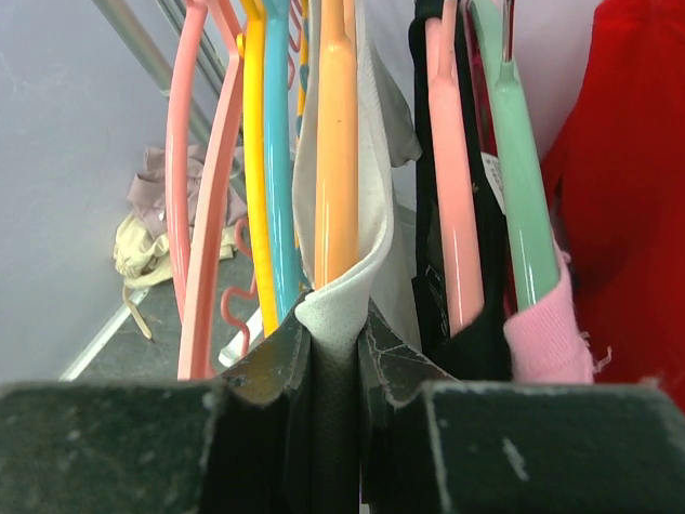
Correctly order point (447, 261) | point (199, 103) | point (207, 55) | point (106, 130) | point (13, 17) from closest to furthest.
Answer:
point (447, 261) → point (13, 17) → point (106, 130) → point (207, 55) → point (199, 103)

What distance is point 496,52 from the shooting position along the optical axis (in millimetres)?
156

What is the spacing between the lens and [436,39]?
0.172 metres

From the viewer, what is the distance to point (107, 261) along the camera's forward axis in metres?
0.752

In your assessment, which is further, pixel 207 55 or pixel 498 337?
pixel 207 55

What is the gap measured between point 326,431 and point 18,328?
775mm

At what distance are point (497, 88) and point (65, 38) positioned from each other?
650 millimetres

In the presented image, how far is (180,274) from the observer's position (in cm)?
21.0

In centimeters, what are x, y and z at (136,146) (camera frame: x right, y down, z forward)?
(-34.9, -18.8, 71.3)

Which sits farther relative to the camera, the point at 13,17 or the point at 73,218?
the point at 73,218

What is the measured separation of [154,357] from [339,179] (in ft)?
2.191

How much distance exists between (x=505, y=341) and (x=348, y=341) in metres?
0.051

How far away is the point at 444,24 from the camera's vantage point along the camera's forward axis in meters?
0.170

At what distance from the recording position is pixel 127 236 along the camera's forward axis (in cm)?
72.0

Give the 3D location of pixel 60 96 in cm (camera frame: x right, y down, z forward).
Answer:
(-40.0, -22.7, 59.2)

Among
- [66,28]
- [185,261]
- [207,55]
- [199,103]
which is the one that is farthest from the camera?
[199,103]

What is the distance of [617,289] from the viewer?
1.057ft

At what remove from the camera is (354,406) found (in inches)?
4.01

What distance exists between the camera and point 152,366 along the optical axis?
0.672 metres

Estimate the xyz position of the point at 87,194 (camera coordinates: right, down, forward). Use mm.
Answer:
(-413, -102, 677)

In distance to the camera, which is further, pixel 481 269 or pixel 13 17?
pixel 13 17

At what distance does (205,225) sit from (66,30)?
557 mm
